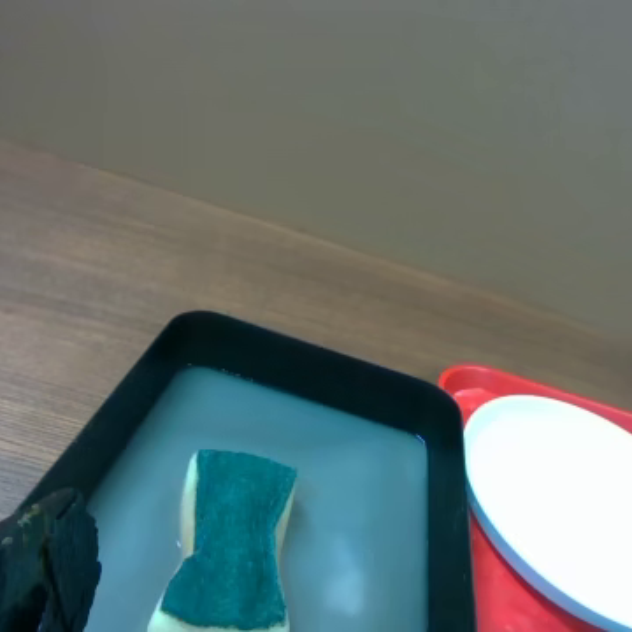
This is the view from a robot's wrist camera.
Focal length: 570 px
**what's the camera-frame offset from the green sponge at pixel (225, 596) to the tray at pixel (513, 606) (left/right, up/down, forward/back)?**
right: 13.0 cm, then down: 4.2 cm, then forward: 7.4 cm

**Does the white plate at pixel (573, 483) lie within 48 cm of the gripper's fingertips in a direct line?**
yes

